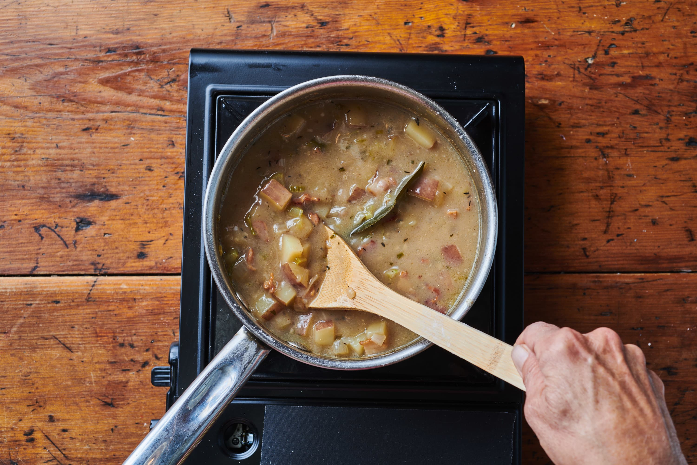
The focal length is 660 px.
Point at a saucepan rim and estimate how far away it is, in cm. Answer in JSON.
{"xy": [302, 100], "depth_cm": 48.6}
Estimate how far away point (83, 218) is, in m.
0.571
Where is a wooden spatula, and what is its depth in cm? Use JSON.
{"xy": [408, 312], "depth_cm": 45.6}
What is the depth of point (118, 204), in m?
0.572
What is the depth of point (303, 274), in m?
0.483
